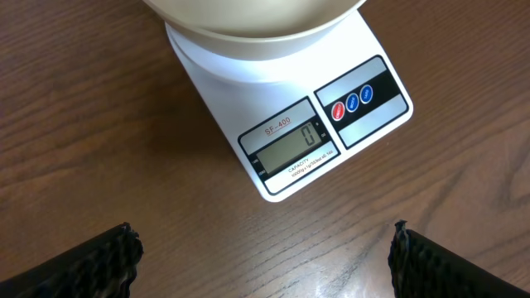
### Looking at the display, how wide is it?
19 millimetres.

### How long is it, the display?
51 millimetres.

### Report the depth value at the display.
217 millimetres.

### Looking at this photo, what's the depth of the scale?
217 millimetres.

